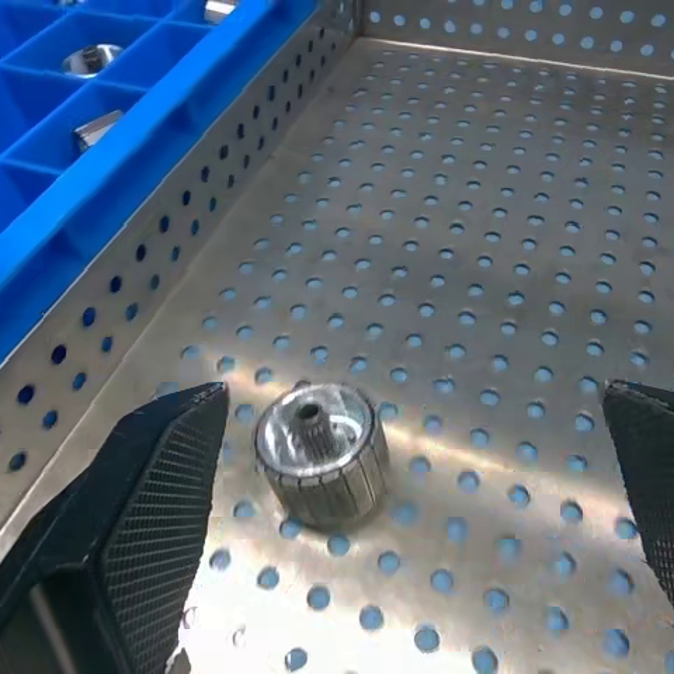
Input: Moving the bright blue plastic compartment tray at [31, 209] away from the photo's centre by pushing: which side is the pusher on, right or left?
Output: Right.
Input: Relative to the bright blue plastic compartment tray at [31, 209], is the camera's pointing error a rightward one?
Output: Yes.
